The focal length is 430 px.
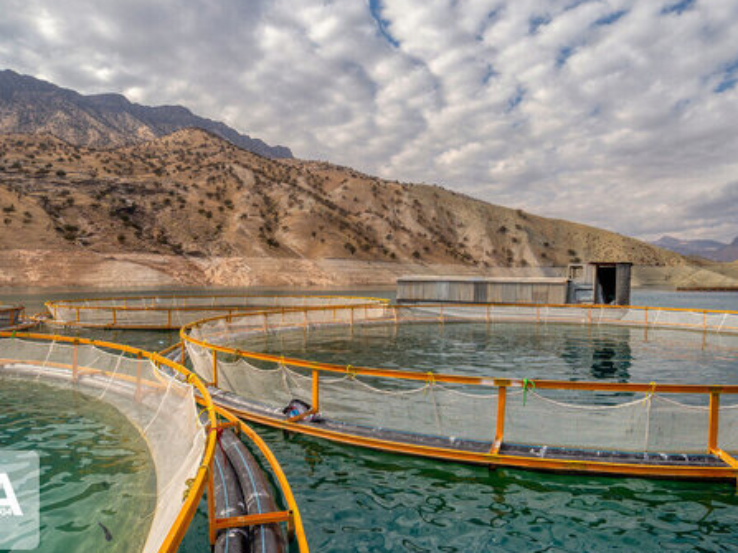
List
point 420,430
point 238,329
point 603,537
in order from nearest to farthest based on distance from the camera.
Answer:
point 603,537 < point 420,430 < point 238,329

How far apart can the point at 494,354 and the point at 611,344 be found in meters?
8.95

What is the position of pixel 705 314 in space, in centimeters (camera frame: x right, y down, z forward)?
(2358, 283, 2908)

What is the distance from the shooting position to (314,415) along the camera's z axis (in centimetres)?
1019

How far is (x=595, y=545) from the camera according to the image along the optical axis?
5.84 meters

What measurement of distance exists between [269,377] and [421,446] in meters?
4.62

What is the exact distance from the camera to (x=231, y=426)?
8008mm

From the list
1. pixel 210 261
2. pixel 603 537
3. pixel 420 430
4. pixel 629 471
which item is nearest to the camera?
pixel 603 537

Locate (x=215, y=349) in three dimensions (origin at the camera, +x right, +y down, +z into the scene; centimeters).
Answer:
(-431, 214, 1214)

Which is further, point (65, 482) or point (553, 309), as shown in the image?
point (553, 309)

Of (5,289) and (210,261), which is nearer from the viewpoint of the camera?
(5,289)

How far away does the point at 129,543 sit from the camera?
5820 millimetres

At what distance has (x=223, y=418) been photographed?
9.37 meters

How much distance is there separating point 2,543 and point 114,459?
9.05 ft

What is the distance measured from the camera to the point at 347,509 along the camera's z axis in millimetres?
6852

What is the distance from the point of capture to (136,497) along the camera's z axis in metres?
7.21

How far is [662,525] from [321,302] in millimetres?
33958

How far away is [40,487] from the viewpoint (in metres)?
7.58

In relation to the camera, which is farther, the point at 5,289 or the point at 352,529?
the point at 5,289

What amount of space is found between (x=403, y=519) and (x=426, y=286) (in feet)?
137

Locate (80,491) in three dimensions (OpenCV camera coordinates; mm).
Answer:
(-5093, 3847, 7496)

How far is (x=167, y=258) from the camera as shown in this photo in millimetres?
75615

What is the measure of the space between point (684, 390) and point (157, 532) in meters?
9.03
